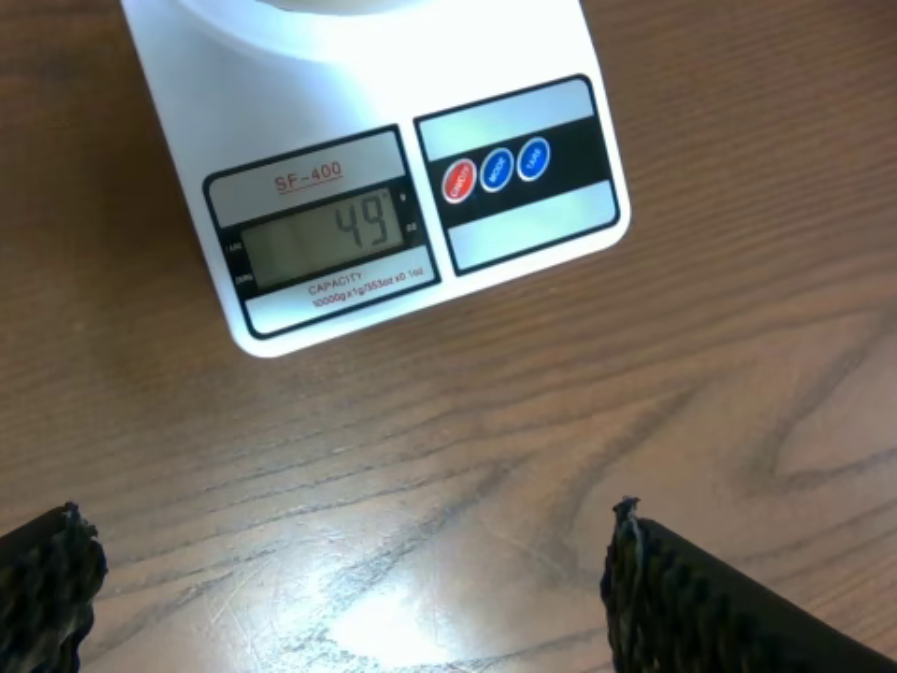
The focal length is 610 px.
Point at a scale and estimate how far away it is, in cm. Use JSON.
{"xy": [393, 137], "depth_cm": 20.3}
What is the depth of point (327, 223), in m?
0.201
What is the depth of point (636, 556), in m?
0.090
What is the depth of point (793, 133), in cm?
25.4
